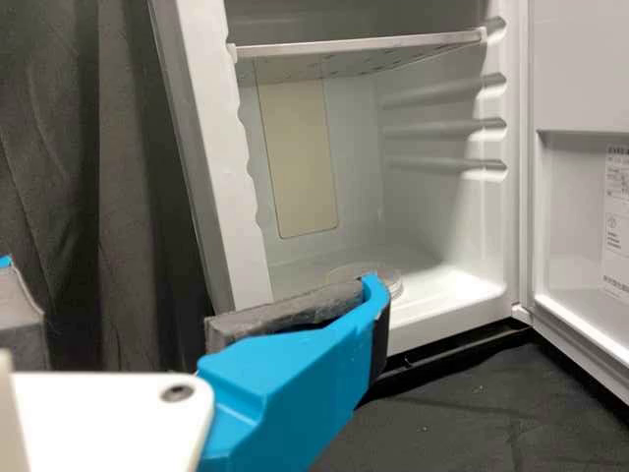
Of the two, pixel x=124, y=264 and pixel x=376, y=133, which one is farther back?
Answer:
pixel x=124, y=264
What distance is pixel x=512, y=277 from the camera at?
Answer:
43.9 centimetres
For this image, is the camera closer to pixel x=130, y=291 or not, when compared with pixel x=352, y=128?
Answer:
no
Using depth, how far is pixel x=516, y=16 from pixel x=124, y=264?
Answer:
65.2 centimetres
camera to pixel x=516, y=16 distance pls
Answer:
37.8 centimetres
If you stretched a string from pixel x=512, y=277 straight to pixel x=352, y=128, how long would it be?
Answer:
29.3 centimetres
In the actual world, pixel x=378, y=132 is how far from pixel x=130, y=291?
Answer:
48.4 centimetres
